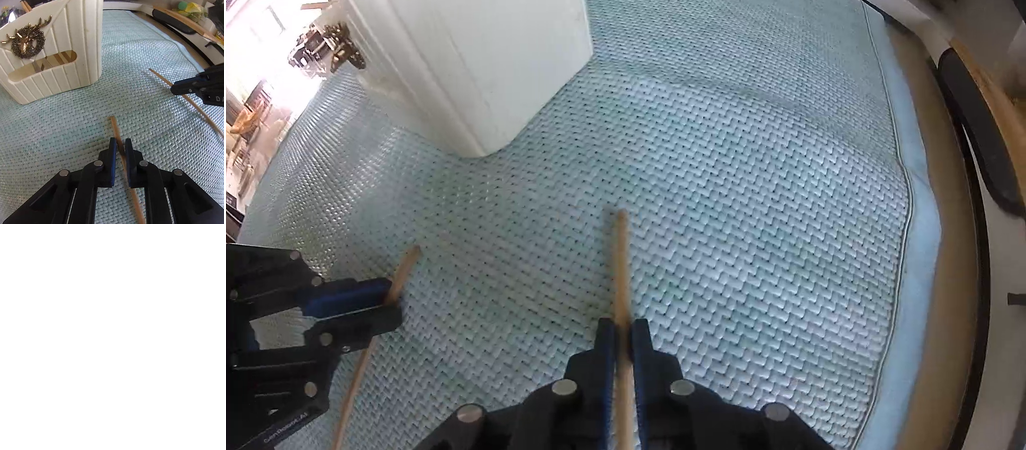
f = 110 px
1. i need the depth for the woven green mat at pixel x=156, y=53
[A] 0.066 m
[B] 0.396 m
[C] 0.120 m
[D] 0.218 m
D
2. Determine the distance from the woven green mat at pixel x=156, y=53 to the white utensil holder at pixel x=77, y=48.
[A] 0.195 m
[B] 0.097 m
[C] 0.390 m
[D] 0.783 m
A
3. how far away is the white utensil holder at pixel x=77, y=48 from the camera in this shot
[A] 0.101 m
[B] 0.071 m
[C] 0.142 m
A
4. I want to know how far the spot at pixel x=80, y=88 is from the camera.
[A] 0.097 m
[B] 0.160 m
B
